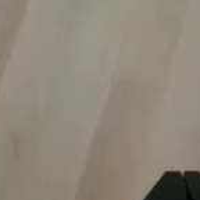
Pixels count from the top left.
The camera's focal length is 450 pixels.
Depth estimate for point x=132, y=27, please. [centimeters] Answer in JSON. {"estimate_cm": 42}
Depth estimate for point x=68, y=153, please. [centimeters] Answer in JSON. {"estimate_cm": 40}
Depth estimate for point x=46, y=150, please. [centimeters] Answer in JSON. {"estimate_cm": 40}
